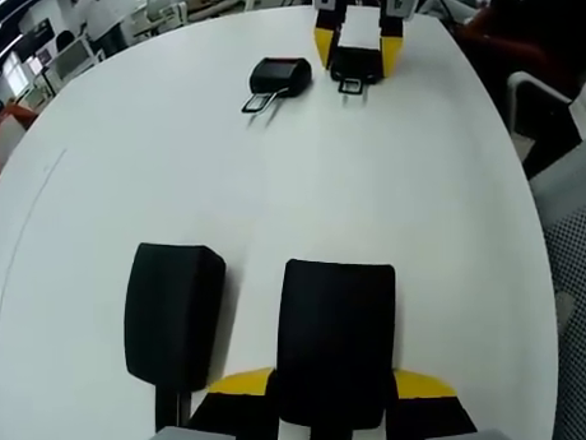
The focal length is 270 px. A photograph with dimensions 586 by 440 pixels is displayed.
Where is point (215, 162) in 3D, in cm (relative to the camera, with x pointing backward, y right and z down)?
(-19.5, -5.9, -4.3)

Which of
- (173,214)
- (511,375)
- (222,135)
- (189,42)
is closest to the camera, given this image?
(511,375)

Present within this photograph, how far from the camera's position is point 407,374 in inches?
3.26

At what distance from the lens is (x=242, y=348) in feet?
0.411

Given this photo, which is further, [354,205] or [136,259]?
[354,205]

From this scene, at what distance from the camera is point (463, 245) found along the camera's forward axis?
0.138 metres

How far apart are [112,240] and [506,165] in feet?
1.037

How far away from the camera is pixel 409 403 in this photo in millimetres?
66

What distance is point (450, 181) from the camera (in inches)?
6.40

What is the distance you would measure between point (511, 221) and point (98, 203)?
0.330m

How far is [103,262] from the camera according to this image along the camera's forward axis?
6.48 inches

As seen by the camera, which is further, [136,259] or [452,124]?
[452,124]

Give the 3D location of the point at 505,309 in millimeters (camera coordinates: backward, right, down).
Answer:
(-113, 121, 50)

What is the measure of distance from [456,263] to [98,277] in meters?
0.241

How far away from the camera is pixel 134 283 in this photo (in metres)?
0.120

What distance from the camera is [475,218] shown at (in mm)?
146

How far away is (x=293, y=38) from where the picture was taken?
31.5 centimetres

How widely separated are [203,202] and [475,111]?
0.837 ft

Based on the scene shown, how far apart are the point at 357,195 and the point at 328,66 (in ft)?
0.570

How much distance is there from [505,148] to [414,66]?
14.3 cm

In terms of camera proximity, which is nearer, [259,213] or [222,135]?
[259,213]

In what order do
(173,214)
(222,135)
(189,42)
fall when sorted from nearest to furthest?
(173,214) → (222,135) → (189,42)

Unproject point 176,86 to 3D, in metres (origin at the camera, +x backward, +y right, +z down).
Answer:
(-0.281, -0.147, -0.165)
